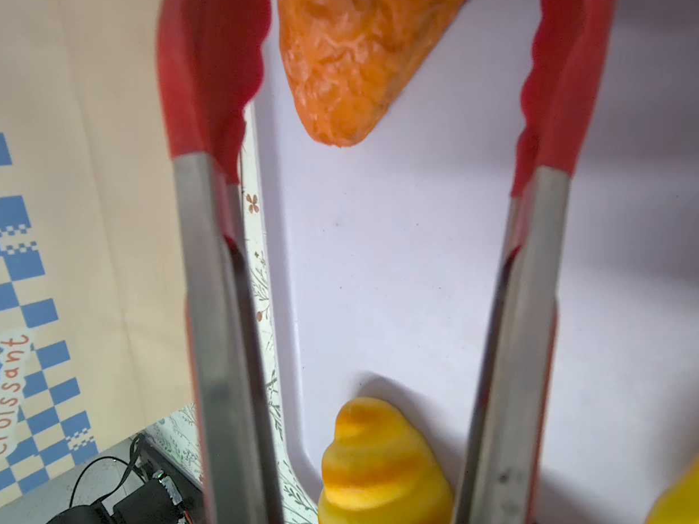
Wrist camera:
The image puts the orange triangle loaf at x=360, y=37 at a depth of five inches.
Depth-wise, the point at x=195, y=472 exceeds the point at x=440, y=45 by twelve inches.
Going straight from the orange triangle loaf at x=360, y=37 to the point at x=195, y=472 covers nineteen inches.
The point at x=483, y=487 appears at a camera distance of two inches.
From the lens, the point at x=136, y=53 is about seven inches away.
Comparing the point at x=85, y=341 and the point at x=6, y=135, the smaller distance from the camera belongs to the point at x=6, y=135.
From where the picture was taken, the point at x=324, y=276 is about eight inches away.
